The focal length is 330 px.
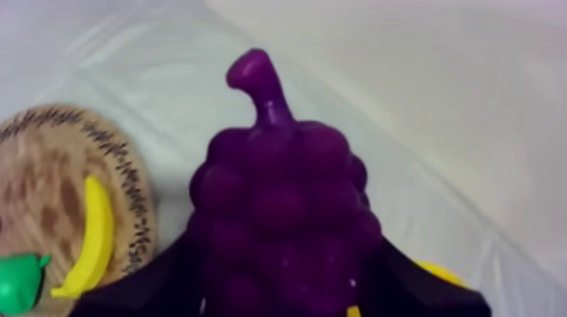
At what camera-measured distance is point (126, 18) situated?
42.0cm

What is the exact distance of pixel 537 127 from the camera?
0.333m

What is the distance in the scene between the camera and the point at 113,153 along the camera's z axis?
351 millimetres

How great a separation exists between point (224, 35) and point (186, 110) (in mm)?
135

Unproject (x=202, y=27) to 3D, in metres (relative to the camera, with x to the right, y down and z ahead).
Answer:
(-0.134, -0.197, 0.449)

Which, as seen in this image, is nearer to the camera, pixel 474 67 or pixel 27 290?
pixel 27 290

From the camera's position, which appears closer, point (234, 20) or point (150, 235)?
point (150, 235)

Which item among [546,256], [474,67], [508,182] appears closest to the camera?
[474,67]

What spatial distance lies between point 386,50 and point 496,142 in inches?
7.75

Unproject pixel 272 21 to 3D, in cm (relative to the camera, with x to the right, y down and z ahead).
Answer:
(-2.8, -19.7, 44.0)

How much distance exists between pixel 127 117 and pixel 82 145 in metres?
0.070

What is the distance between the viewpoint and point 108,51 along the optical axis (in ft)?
1.301

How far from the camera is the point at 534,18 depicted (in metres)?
0.252

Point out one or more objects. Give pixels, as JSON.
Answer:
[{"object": "grapes", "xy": [283, 211]}]

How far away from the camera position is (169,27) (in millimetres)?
434

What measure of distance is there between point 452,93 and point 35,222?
544mm

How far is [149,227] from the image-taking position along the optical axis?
335 mm

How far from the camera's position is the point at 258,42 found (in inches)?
18.30
